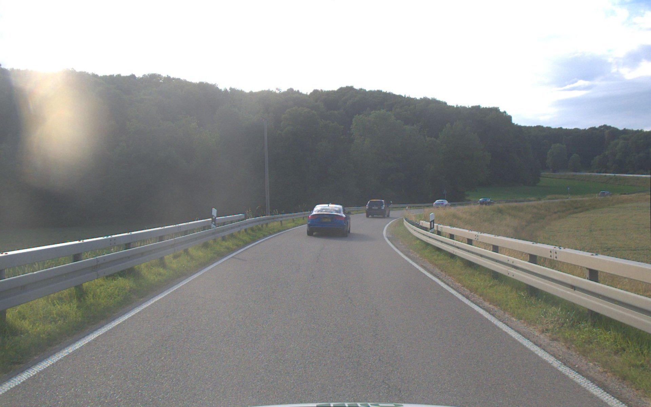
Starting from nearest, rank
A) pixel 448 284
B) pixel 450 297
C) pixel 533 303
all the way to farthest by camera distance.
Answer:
1. pixel 533 303
2. pixel 450 297
3. pixel 448 284

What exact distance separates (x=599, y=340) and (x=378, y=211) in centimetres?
4306

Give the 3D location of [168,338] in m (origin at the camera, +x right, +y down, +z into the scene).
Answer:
(-1.98, 1.61, 6.67)

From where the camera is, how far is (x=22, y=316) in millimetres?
6049

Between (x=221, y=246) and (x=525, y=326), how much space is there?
11420mm

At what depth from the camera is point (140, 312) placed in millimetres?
8154

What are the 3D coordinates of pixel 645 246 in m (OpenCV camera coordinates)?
(32.13, 4.50, 55.94)

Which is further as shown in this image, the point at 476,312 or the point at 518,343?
the point at 476,312

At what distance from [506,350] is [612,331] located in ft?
4.08

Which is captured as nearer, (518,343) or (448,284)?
(518,343)

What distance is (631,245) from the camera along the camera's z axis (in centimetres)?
5625

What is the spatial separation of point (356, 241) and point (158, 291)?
13259mm

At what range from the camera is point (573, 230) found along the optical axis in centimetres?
7524

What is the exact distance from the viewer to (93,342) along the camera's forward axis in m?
6.56

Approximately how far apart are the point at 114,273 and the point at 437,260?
29.4ft

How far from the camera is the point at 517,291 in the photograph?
30.8ft

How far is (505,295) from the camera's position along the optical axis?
932 centimetres

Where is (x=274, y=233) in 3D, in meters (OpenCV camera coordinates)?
(-2.61, 1.47, 25.45)

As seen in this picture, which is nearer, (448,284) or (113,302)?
(113,302)

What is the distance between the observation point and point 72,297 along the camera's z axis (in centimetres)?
718

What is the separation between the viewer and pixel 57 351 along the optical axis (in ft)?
20.0

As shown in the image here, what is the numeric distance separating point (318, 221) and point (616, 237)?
54.3 m

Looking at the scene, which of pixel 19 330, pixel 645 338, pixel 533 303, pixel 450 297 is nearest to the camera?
pixel 645 338
